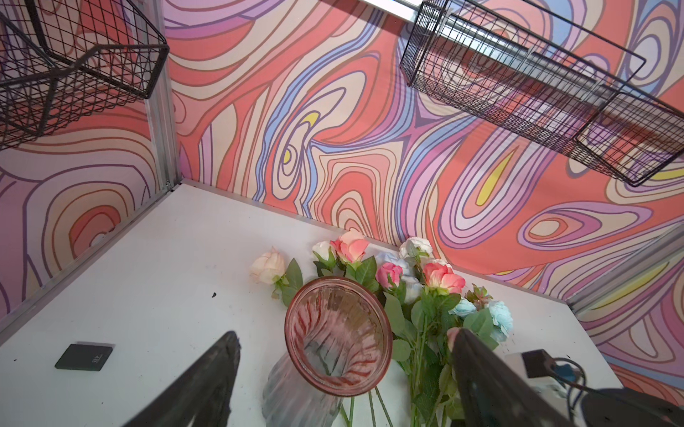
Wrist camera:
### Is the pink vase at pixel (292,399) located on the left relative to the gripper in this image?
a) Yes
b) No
a) Yes

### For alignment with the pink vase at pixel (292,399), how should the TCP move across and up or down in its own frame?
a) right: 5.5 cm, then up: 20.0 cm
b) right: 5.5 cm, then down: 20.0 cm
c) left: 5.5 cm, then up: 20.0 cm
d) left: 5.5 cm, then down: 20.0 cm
d) left: 5.5 cm, then down: 20.0 cm

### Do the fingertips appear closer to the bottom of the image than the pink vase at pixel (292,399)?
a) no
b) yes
a) no

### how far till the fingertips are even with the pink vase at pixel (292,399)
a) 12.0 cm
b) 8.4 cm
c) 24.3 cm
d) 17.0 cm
b) 8.4 cm

